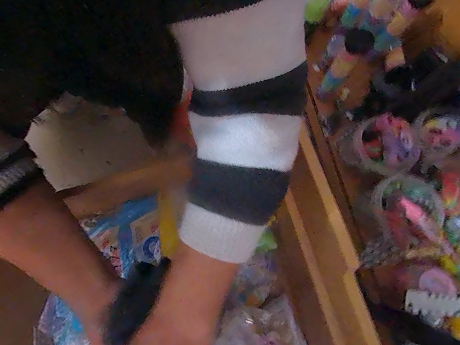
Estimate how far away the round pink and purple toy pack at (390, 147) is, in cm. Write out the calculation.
Edges: (352, 143), (419, 144)
Real size ~ 13.7 cm
Size in pixels = sqrt((419 - 352)**2 + (144 - 143)**2) = 67 px
Focal length ~ 220 px
Distance = focal length * real size / size in pixels = 220 * 13.7 / 67 = 45.0 cm
